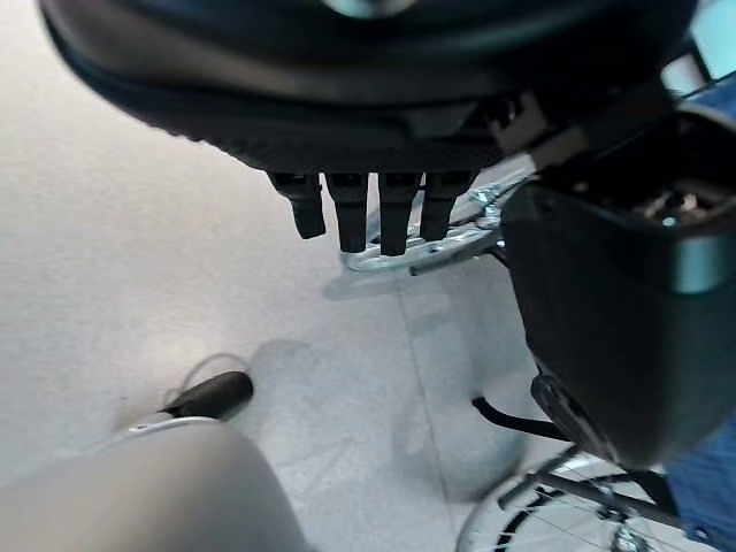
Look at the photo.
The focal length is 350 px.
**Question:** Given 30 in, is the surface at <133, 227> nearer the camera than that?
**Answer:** Yes.

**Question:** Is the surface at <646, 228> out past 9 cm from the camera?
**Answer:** No.

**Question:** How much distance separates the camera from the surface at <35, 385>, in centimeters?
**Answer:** Approx. 49.8 cm.

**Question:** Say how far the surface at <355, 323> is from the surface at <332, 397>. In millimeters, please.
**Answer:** Approx. 135 mm.

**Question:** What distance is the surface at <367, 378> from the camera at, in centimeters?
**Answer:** Approx. 63.8 cm.

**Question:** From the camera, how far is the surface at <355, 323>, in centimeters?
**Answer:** Approx. 63.6 cm.

